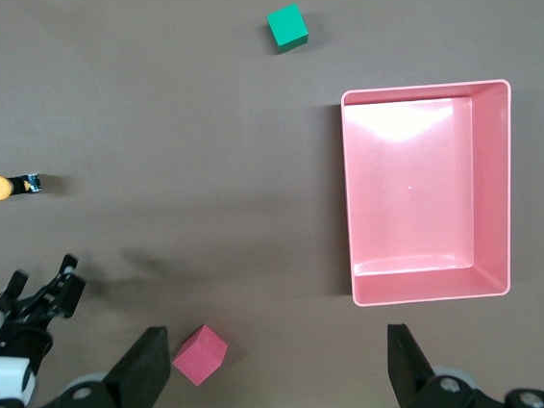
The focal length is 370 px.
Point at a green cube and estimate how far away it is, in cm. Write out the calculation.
Position in the image: (286, 24)
Edges: (273, 33), (304, 22)
Size in the image = sqrt((304 - 273)**2 + (33 - 22)**2) = 33 px
Physical size ~ 4.9 cm
Depth = focal length * physical size / size in the image = 370 * 4.9 / 33 = 54.9 cm
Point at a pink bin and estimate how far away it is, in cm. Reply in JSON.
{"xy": [428, 147], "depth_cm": 63.0}
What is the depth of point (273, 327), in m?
0.679
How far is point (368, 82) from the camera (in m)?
0.615
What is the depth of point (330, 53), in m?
0.608
